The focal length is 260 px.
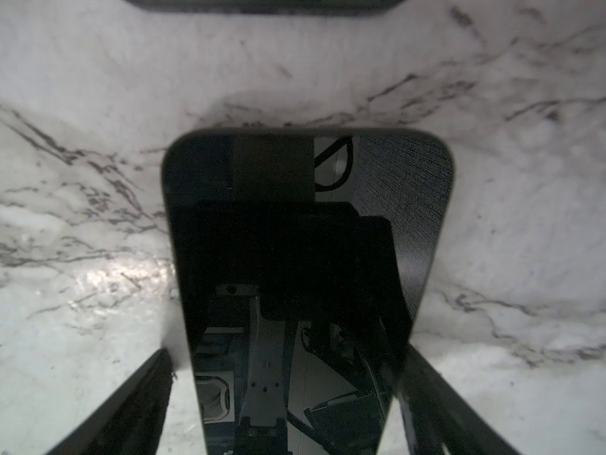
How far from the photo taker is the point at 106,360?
89 mm

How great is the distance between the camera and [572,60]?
0.224ft

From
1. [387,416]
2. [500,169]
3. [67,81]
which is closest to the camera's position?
[67,81]

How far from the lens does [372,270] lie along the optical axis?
85mm

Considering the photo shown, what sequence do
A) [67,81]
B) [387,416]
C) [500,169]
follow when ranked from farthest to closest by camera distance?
1. [387,416]
2. [500,169]
3. [67,81]

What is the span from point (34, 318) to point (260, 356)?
0.262ft

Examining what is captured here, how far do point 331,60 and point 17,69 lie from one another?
75 millimetres

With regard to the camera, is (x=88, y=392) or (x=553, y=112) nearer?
(x=553, y=112)

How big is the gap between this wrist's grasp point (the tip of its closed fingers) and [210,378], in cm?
2.5

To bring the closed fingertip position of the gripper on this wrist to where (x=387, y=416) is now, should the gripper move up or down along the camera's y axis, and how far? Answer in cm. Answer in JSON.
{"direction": "down", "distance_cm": 2.8}

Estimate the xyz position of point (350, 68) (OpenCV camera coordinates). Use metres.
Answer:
(0.011, -0.036, 0.062)

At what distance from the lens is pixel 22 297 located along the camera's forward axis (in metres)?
0.075

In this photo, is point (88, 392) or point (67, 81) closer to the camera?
point (67, 81)

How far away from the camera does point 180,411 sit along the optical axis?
103 millimetres

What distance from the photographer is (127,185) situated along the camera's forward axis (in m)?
0.065

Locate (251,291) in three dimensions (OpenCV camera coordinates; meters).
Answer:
(-0.017, 0.019, 0.083)

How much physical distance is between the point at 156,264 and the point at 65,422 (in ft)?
0.297

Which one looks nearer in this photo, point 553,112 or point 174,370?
point 553,112

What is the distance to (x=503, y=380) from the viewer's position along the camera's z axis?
0.114 m

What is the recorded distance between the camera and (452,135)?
2.83 inches

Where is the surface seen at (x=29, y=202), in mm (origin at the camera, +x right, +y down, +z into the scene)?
(-79, -7, 63)

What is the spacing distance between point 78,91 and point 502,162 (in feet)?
0.370

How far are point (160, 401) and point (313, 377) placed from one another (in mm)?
56

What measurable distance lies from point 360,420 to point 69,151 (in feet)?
0.458

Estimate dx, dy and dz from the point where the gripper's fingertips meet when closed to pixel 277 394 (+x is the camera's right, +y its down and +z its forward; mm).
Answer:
(2, 15, 8)

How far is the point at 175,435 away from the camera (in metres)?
0.109

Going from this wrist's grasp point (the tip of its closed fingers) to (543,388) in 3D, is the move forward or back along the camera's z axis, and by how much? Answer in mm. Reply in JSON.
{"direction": "forward", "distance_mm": 23}
